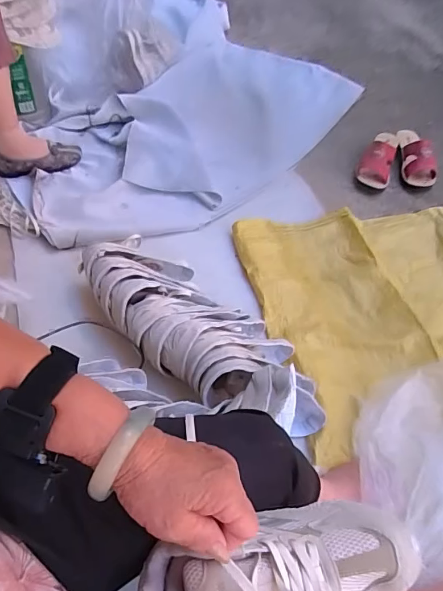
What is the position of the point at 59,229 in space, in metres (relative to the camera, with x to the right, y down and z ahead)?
(-0.387, -0.152, 1.061)

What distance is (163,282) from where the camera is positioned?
0.86 meters

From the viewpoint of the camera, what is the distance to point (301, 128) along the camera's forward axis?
1.51m

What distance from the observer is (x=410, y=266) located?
1126 millimetres

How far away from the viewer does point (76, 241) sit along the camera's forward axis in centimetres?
105.7

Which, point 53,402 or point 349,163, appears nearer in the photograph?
point 53,402

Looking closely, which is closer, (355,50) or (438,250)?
(438,250)

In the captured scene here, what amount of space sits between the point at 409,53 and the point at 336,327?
3.917ft

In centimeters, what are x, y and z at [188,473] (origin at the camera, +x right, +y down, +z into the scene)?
(-2.0, 10.8, 25.6)

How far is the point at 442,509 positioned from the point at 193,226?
0.78m

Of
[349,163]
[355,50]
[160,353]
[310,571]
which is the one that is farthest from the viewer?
[355,50]

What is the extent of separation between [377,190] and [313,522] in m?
1.06

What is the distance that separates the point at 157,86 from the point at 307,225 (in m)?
0.65

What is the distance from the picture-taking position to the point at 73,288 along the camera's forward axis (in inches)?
39.78

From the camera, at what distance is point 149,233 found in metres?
1.10

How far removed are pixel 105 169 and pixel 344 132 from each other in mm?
710

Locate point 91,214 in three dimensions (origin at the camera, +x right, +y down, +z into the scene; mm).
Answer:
(-328, -194, 1132)

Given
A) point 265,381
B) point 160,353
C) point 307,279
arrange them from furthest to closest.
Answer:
point 307,279 → point 160,353 → point 265,381

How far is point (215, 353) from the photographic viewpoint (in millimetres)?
758

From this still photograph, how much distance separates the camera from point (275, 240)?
1118 mm

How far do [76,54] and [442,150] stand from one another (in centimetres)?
109.2

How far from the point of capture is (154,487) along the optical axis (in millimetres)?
245

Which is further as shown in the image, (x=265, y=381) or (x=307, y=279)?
(x=307, y=279)
